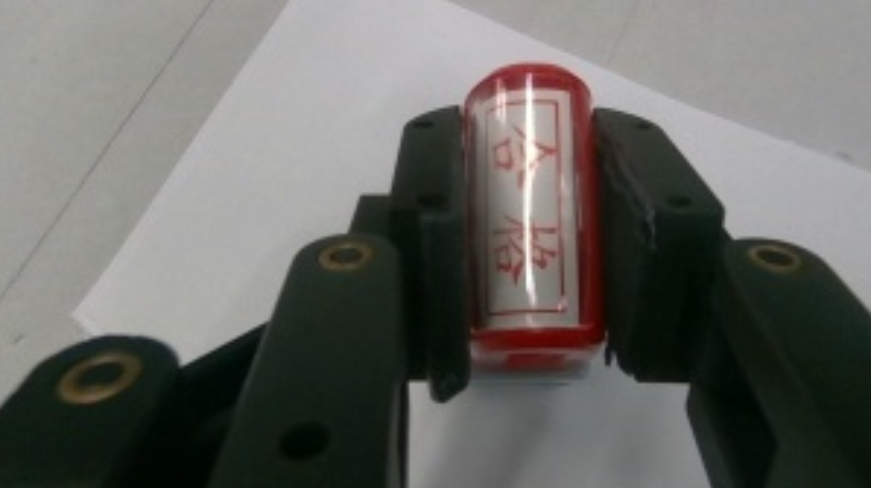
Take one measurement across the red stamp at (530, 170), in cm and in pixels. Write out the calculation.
Physical span ≈ 5.2 cm
Opposite edges: (528, 62), (536, 372)
Span in the image = sqrt((536 - 528)^2 + (372 - 62)^2) = 310 px
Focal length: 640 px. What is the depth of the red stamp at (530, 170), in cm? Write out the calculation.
Depth = focal length * physical span / span in the image = 640 * 5.2 / 310 = 10.7 cm
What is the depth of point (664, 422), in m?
0.124
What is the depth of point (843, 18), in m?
0.153
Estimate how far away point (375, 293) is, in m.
0.073
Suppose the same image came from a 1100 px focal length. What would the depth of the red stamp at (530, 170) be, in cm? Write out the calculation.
Depth = focal length * physical span / span in the image = 1100 * 5.2 / 310 = 18.5 cm
